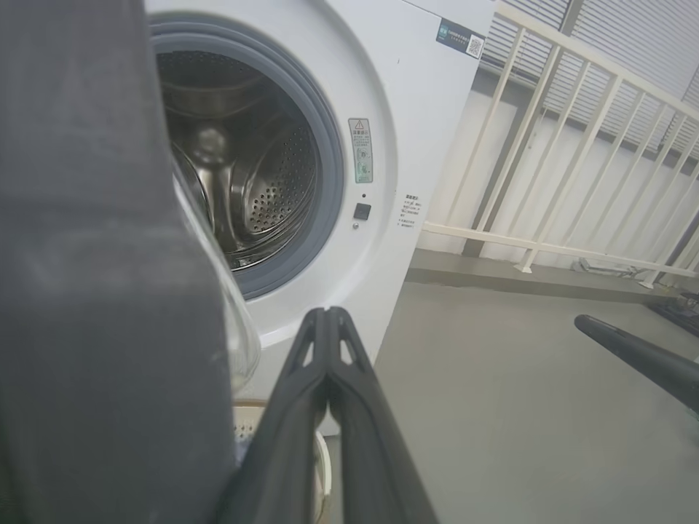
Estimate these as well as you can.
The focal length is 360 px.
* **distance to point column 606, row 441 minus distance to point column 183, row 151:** 22.3 cm
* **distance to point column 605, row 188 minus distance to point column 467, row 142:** 23.3 cm
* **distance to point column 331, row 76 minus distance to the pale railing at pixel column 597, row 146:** -102.2 cm
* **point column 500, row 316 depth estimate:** 137.2 cm
